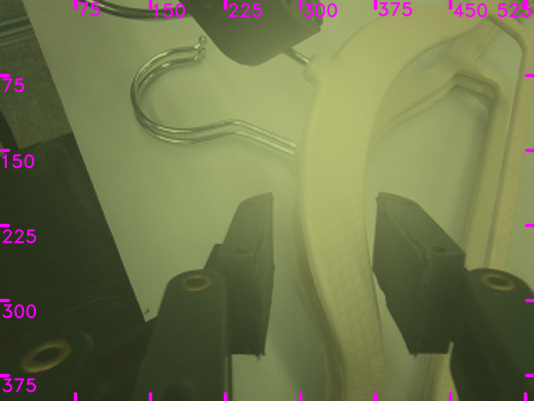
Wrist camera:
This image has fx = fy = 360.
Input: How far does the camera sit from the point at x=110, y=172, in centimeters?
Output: 14.4
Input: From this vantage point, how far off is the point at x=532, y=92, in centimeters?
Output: 16.3
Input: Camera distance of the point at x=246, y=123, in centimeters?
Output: 15.1
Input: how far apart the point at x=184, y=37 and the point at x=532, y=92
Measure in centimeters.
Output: 16.9
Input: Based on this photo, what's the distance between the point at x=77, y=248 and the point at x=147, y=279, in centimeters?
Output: 12.9
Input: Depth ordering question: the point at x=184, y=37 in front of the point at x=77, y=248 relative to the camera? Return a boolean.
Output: true
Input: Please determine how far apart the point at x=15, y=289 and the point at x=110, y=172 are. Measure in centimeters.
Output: 12.6
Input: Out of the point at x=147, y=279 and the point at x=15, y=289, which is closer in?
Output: point at x=147, y=279
